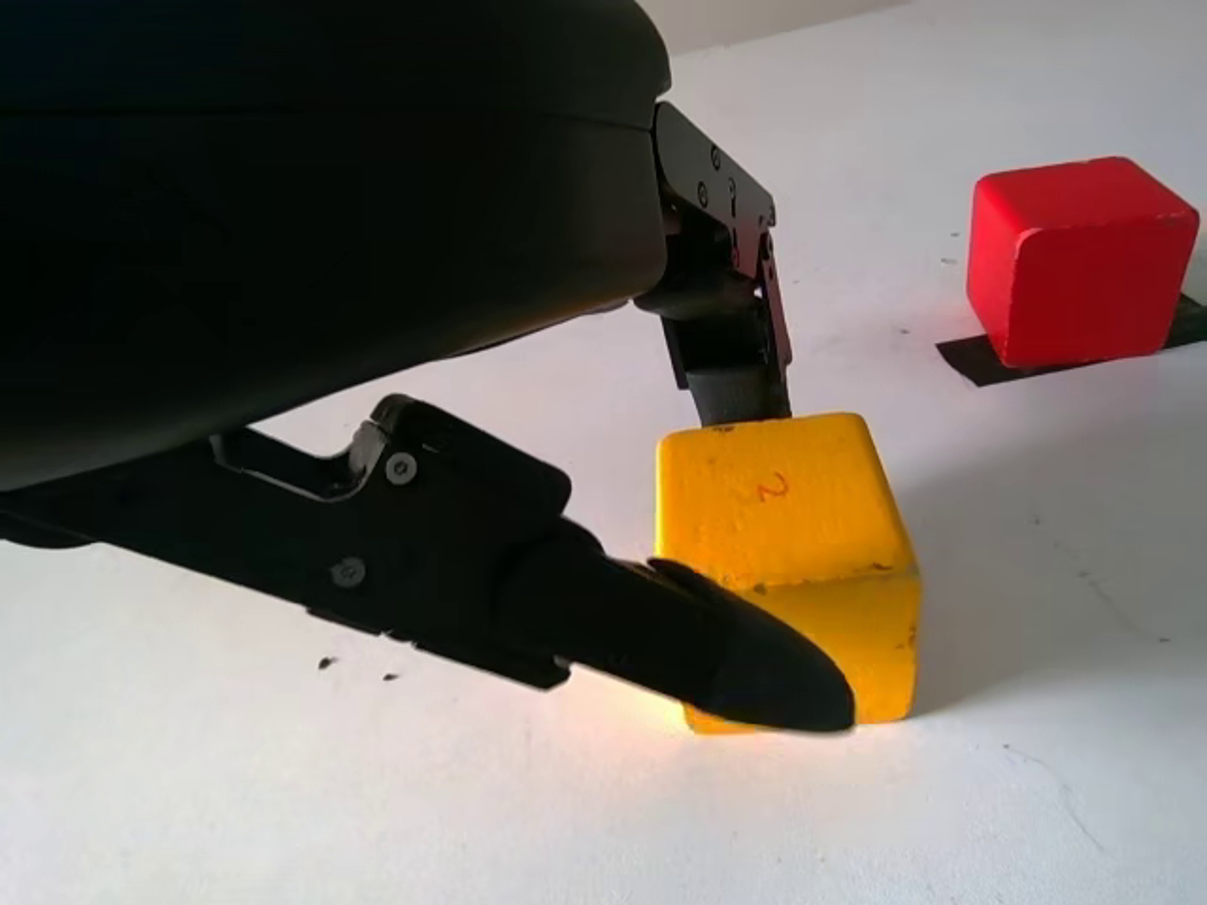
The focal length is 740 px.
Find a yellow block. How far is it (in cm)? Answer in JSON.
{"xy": [774, 508], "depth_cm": 13.9}
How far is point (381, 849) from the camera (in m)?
0.156
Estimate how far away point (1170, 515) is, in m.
0.184
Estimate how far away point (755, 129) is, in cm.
42.4
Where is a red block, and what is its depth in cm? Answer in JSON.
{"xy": [1083, 246], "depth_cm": 20.6}
